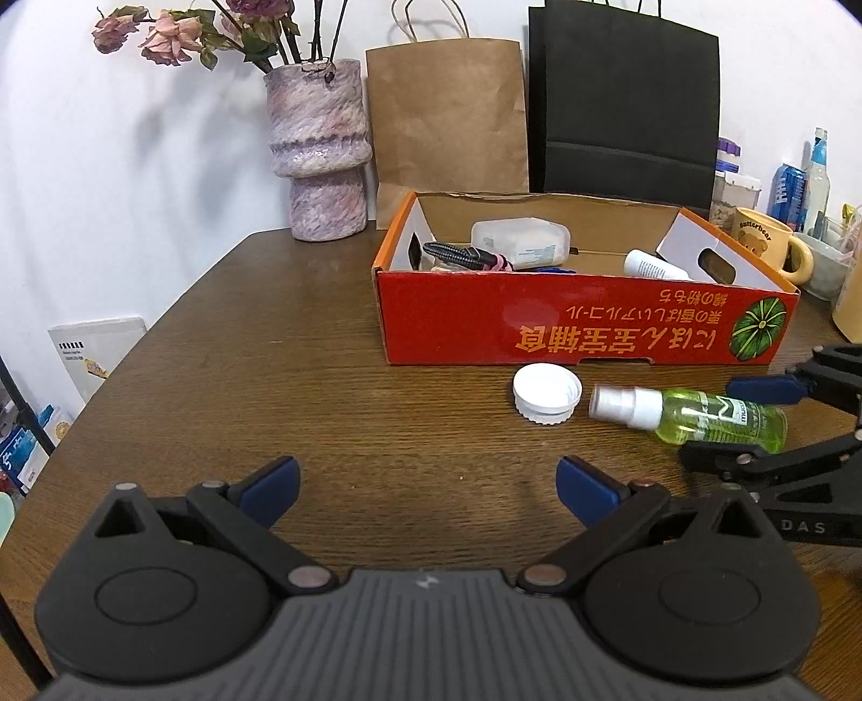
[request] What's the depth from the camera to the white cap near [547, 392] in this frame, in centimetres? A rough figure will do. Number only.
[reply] 23
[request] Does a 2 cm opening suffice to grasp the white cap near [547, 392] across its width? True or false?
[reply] false
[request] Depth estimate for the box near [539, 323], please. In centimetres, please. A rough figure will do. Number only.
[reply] 25
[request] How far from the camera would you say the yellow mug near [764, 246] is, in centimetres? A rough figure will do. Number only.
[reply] 39
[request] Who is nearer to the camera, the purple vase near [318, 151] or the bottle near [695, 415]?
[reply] bottle
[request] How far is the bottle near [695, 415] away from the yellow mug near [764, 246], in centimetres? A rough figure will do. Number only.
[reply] 42
